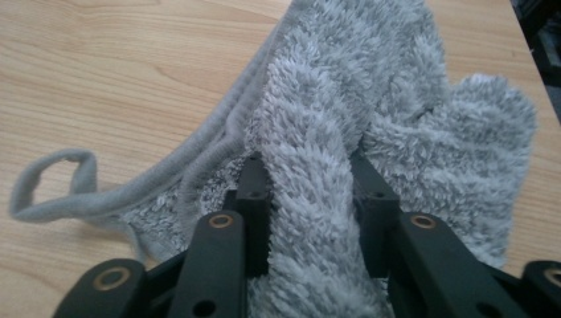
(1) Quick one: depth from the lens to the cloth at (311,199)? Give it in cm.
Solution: 7.7 centimetres.
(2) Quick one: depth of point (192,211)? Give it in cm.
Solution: 9.8 centimetres.
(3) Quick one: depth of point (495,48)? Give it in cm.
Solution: 17.2 centimetres.
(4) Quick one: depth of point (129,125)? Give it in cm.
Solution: 12.6 centimetres.
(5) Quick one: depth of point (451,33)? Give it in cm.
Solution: 17.4 centimetres.
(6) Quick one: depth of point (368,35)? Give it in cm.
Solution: 9.8 centimetres.
